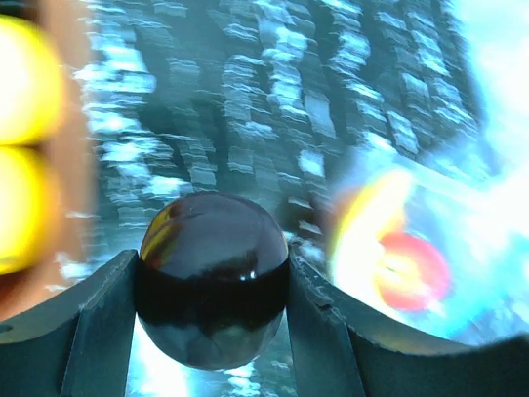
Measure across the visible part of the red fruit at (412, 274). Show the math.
Physical size ≈ 8.2 cm
Endpoints: (406, 310), (418, 239)
Apparent size = √((418 - 406)² + (310 - 239)²) = 72 px
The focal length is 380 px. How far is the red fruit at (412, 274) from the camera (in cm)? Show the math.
Distance from the camera = focal length × physical size / apparent size = 380 × 8.2 / 72 = 43.3 cm
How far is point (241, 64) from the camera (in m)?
0.44
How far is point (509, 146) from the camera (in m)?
0.61
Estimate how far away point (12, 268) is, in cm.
21.2
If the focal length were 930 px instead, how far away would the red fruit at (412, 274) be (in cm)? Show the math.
Distance from the camera = focal length × physical size / apparent size = 930 × 8.2 / 72 = 105.9 cm
